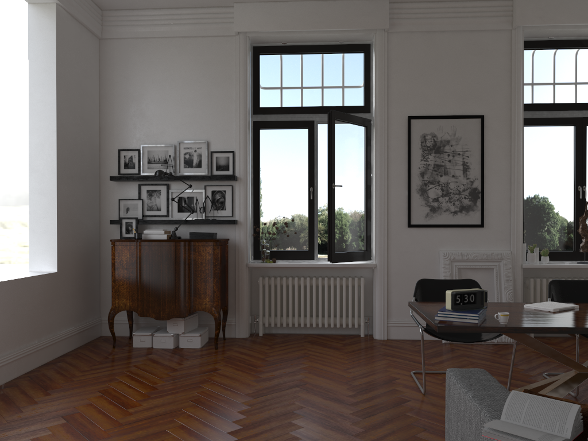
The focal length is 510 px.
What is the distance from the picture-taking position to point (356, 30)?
6075mm

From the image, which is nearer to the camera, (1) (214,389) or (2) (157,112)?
(1) (214,389)

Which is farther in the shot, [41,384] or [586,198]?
[586,198]

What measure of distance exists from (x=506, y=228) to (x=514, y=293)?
0.77 metres

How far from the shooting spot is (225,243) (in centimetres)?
592

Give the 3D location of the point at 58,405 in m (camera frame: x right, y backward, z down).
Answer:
(-1.77, -3.84, 1.31)

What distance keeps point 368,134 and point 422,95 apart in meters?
0.77

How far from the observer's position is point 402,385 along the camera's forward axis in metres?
4.31

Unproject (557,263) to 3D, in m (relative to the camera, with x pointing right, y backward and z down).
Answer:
(3.14, -6.05, 0.38)

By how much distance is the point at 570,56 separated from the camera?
245 inches

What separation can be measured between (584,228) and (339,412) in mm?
4139

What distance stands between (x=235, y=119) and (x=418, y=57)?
7.53 feet

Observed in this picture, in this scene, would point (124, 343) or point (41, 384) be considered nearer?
point (41, 384)

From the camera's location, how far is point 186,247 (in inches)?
217

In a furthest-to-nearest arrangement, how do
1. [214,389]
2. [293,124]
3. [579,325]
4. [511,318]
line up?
1. [293,124]
2. [214,389]
3. [511,318]
4. [579,325]

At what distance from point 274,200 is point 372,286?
65.2 inches

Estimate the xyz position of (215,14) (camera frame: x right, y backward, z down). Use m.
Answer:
(-0.94, -6.12, -2.62)

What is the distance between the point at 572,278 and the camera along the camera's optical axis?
6.15 meters

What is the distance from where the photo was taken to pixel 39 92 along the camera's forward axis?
17.3 feet

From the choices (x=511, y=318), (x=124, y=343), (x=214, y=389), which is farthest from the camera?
(x=124, y=343)

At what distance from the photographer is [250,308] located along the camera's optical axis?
6489 mm

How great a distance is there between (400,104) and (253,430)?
420 cm

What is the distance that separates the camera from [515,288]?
5.97m
